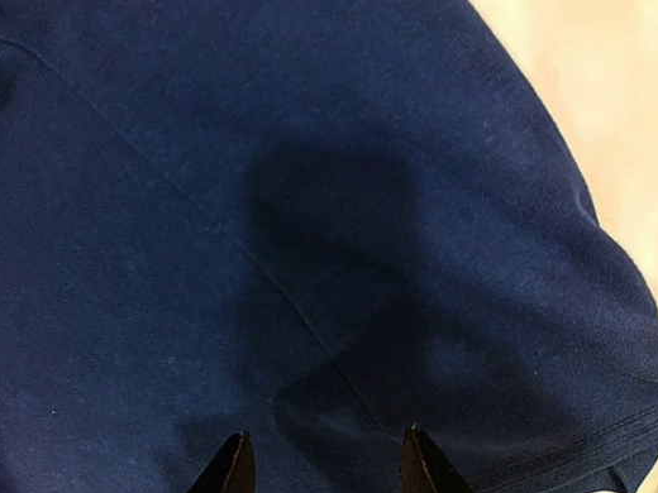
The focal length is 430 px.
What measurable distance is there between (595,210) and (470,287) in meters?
0.041

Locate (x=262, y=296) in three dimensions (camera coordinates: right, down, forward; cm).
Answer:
(-1.6, 1.2, 10.4)

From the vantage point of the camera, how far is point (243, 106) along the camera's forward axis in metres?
0.094

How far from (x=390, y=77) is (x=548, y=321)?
0.070 meters

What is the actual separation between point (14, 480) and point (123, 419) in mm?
81

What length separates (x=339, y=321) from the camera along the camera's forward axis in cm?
10.4

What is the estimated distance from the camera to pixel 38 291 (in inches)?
4.24

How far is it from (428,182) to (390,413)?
60 mm

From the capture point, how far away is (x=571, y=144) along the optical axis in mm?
96

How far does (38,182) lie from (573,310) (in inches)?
5.77

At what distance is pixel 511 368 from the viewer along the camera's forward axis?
102 millimetres

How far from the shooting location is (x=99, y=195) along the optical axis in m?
0.101

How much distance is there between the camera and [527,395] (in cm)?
10.2

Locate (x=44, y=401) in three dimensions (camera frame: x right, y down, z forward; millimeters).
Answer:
(-94, 53, 116)

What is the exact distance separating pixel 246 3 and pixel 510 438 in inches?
5.20

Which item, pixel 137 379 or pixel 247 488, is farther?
pixel 137 379

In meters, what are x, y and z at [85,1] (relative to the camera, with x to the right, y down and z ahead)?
(-0.065, -0.065, 0.089)

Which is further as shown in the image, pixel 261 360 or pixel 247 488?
pixel 261 360

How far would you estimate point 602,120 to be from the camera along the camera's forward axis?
9.4 centimetres

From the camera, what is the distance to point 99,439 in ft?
0.385

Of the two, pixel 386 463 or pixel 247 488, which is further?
pixel 386 463
